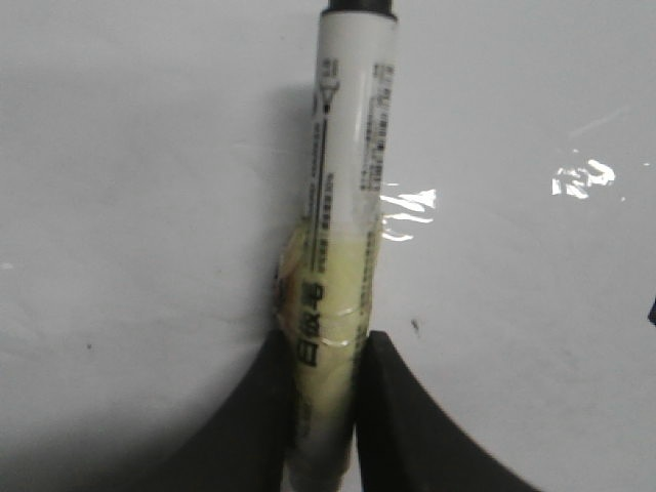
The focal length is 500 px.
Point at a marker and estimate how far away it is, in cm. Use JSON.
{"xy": [329, 258], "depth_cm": 10.9}
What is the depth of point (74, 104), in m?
0.124
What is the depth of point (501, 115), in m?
0.134
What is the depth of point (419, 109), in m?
0.132
